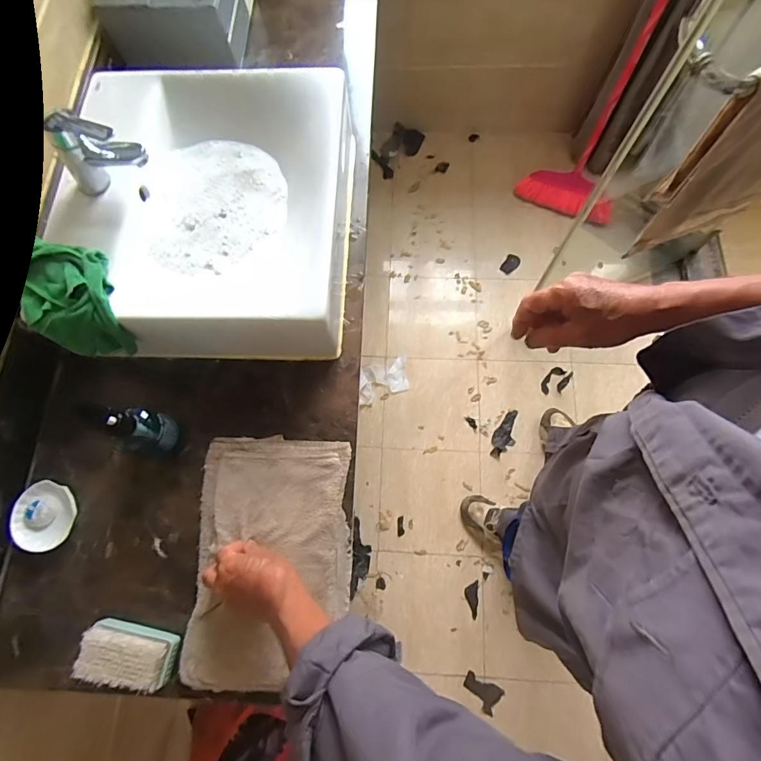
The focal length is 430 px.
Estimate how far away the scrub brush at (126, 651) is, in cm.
60.9
